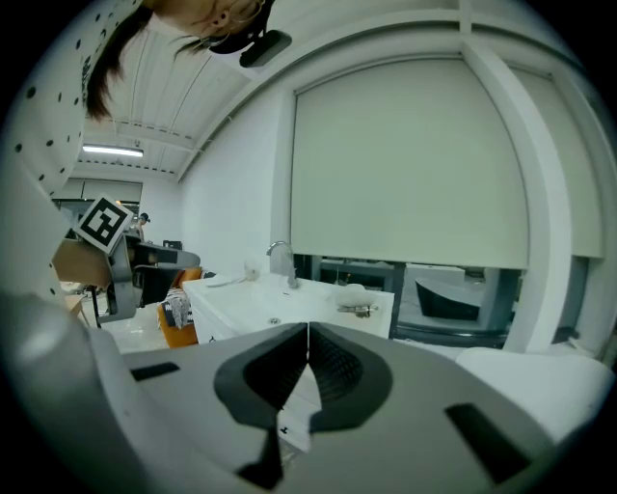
What's the camera depth reading for the chrome faucet located at column 292, row 281? No need to be exact. Answer: 29 in
depth of the surface at column 366, row 178
No need to be exact. Answer: 31 in
How distant is the surface at column 360, row 254 from the chrome faucet located at column 292, row 281? No need to be exact. Answer: 16 in
Estimate depth: the surface at column 194, row 191. No need to be exact. Answer: 80 in
Out of the surface at column 384, row 165 and the surface at column 420, row 285, which one is the farther away? Answer: the surface at column 420, row 285
the depth at the surface at column 378, row 245? No need to be exact. Answer: 30 in
